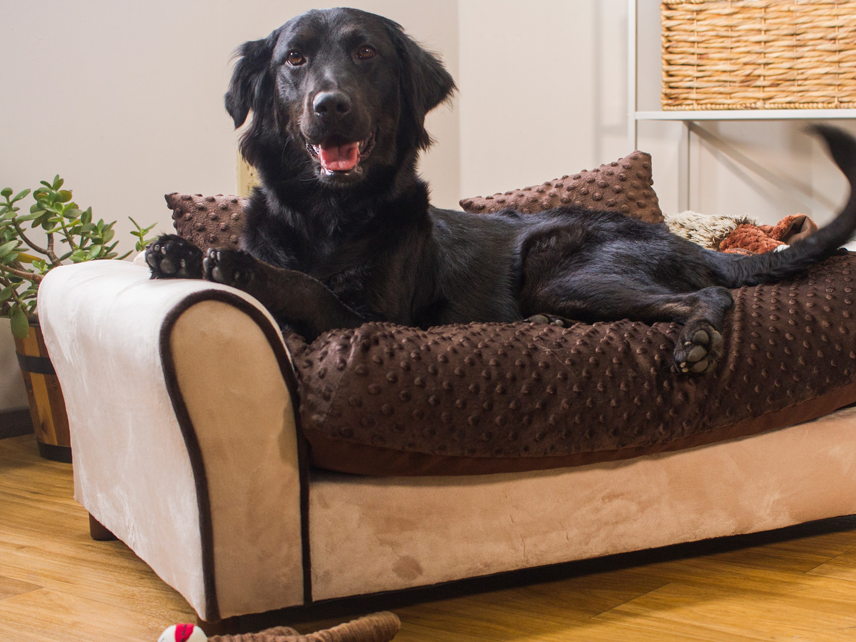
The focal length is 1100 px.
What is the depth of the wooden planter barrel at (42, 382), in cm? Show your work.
Endpoints: (30, 322), (62, 461)
True size ≈ 33.8 cm
Apparent size = √((62 − 30)² + (461 − 322)²) = 143 px
Distance from the camera = focal length × true size / apparent size = 1100 × 33.8 / 143 = 260.0 cm
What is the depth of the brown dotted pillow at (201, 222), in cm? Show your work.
Endpoints: (165, 200), (248, 200)
True size ≈ 15.1 cm
Apparent size = 248 − 165 = 83 px
Distance from the camera = focal length × true size / apparent size = 1100 × 15.1 / 83 = 200.1 cm
